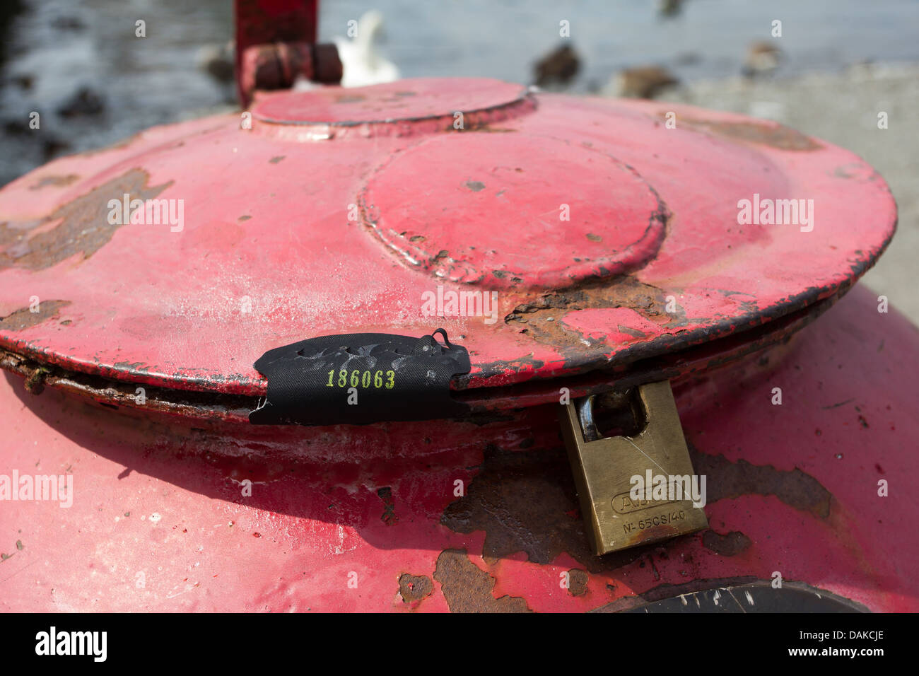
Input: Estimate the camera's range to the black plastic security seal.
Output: Approx. 36.8 cm
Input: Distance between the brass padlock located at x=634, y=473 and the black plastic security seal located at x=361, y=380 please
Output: Approx. 10.1 cm
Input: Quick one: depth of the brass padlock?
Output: Approx. 39.0 cm
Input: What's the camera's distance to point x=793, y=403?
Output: Approx. 44.8 cm
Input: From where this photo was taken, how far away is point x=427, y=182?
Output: Approx. 44.3 cm
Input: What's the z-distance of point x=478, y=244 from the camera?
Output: Approx. 41.5 cm
